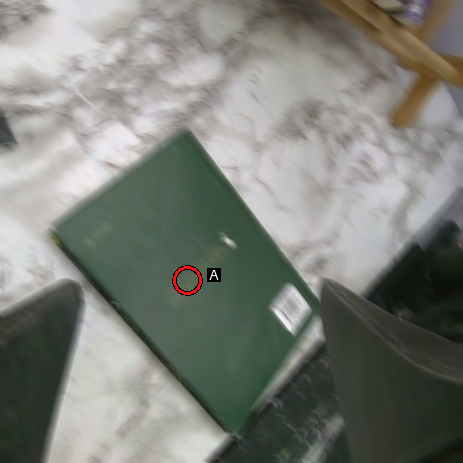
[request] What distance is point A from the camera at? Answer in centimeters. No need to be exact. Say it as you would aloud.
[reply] thirty-four centimetres
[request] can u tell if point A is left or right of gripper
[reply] left
